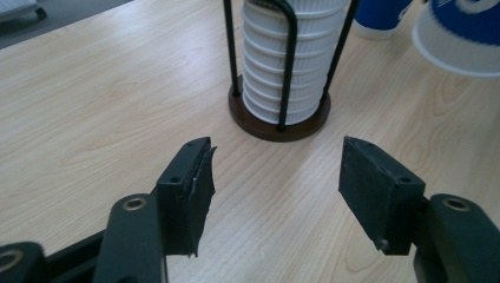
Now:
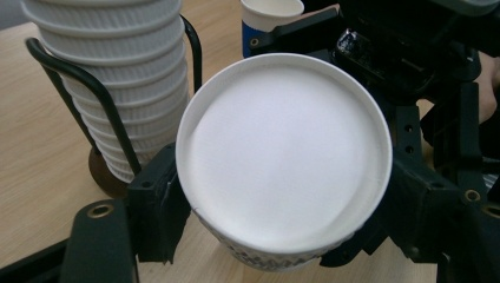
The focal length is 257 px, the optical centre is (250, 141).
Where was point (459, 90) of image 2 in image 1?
out of view
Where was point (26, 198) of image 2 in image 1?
[182, 127]
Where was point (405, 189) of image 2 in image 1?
on the gripper
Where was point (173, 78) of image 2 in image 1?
[340, 15]
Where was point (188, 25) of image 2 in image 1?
out of view
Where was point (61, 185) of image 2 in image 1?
[206, 120]
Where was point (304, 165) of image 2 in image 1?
out of view
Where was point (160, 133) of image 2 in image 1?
[313, 71]
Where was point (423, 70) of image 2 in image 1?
out of view
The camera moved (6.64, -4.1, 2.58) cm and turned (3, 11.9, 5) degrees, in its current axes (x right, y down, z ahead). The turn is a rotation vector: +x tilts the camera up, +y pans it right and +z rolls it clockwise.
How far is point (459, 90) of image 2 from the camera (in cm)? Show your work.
Match in image 1: out of view, so can't triangulate
Depth ≈ 10.7 cm
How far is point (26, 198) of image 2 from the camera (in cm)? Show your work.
Match in image 1: (182, 127)
Lens distortion: small
Corrected for the turn = (182, 127) rotated by (-3, -11.9, -5) degrees = (120, 149)
Parallax in x = 120 − 26 = 94 px
Pixels from centre = 120 − 250 = -130 px
Depth = (focal length × move right − pixels from centre × move ahead) / parallax = (257 × 6.64 − (-130) × 2.58) / 94 = (1706.48 − (-335.4)) / 94 = 2041.88 / 94 = 21.7 cm
